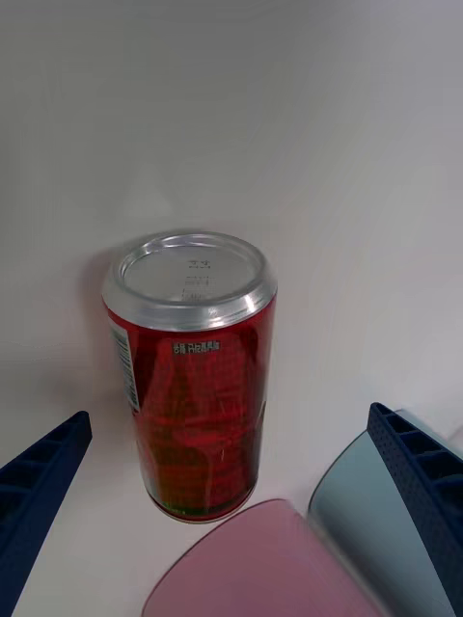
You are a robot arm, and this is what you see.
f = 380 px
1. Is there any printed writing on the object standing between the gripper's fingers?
Yes, there is.
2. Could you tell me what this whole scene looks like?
A shiny red can with a silver end stands on a plain pale surface, seen from above. Dark blue gripper tips poke in from the left and right edges. Smooth, rounded pink and pale blue-green shapes show along the bottom and lower right.
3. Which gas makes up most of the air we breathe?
Nitrogen makes up most of the air we breathe.
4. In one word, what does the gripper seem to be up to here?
Reaching
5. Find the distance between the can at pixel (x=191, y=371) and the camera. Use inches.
4.0 inches
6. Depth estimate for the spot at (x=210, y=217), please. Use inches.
5.5 inches
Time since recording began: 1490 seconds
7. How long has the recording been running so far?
The recording has been running for 1490 seconds.
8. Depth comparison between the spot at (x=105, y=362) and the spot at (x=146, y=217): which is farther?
The spot at (x=105, y=362)
